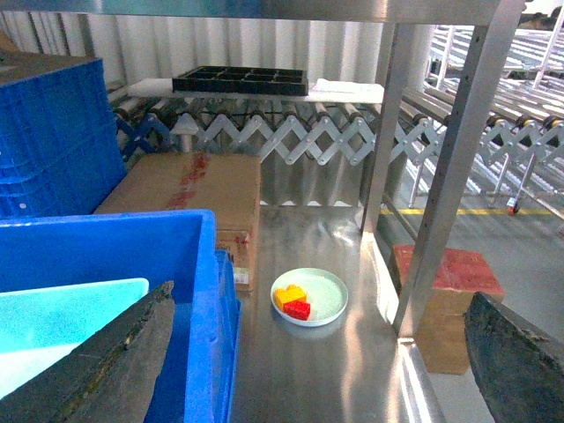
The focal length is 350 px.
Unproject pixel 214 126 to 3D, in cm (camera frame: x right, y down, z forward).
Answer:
(-23.1, -29.8, 115.0)

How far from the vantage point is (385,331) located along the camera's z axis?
79.1 cm

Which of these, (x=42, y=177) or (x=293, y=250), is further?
(x=293, y=250)

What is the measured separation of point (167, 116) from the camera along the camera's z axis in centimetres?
116.8

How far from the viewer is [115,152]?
0.989m

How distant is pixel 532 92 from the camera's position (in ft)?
5.282

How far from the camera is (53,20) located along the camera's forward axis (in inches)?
57.49

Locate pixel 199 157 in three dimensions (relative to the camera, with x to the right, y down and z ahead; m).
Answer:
(-0.272, -0.192, 1.118)

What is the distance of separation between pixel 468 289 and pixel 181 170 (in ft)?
2.933

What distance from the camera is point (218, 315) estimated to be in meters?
0.352

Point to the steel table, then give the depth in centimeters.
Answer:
[308, 371], 70.7 centimeters

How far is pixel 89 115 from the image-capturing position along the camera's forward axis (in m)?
0.847

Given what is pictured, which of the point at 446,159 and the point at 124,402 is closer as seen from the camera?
the point at 124,402

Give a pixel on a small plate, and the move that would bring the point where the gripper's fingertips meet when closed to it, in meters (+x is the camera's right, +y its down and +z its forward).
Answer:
(310, 295), offset (0.053, 0.171, 0.771)

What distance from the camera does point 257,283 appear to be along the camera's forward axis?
0.908m

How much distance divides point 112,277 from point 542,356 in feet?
1.854

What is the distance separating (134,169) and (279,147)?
0.463 m

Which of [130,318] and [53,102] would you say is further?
[53,102]

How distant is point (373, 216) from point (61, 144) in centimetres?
80.2
